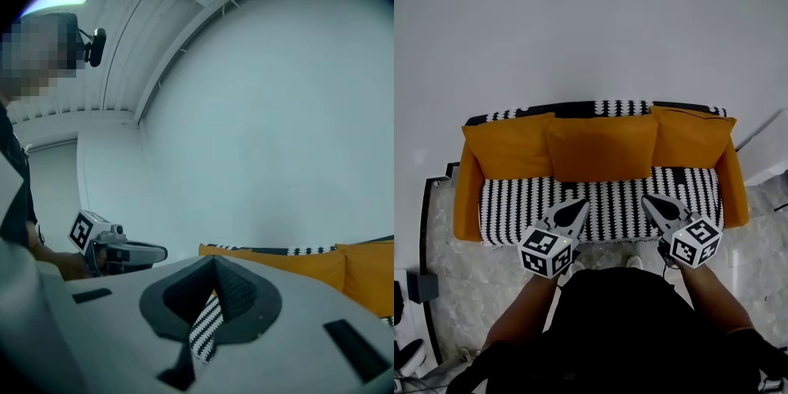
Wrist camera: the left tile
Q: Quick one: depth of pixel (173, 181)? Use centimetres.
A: About 133 cm from the camera.
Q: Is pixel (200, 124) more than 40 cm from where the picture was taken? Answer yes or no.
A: Yes.
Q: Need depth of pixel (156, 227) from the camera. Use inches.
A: Looks like 66 in.
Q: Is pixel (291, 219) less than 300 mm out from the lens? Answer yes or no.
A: No.
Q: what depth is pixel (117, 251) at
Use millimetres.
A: That's 175 mm.
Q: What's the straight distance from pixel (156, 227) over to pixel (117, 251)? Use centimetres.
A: Just about 161 cm.
